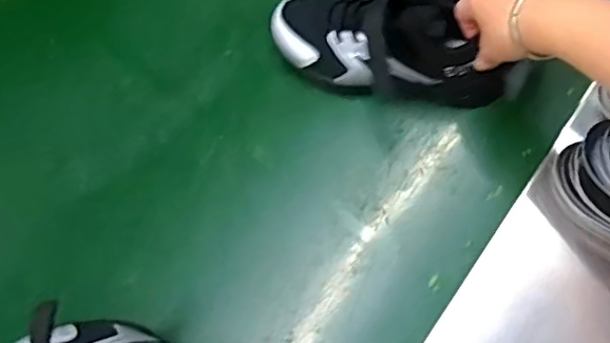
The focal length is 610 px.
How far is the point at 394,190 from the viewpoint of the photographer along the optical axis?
0.54 m

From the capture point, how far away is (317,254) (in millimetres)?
538

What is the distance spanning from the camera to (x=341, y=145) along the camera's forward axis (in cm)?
55.9

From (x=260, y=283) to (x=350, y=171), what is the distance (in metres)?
0.12

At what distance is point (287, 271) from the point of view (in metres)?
0.54

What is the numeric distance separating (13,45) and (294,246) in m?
0.35

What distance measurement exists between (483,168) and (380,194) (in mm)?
94

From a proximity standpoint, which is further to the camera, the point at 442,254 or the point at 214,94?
the point at 214,94

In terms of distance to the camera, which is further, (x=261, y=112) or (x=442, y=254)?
(x=261, y=112)

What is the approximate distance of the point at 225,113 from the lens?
1.891 feet

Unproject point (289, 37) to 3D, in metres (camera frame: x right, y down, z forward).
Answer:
(-0.012, -0.121, 0.554)

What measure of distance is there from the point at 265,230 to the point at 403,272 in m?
0.12

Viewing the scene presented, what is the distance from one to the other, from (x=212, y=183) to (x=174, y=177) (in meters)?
0.03

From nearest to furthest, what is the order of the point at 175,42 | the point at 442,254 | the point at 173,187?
1. the point at 442,254
2. the point at 173,187
3. the point at 175,42

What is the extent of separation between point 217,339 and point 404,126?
0.24 m

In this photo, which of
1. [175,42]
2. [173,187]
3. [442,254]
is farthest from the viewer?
[175,42]

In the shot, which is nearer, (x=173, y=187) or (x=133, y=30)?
(x=173, y=187)

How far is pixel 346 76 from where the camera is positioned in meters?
0.54

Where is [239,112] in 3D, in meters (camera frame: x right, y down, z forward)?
(-0.057, -0.055, 0.573)

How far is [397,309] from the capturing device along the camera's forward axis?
49.6 centimetres

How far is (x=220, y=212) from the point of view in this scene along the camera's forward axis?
1.811 ft

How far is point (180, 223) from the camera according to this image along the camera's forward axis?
1.807 feet

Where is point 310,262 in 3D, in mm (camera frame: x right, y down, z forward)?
(8, 76, 536)
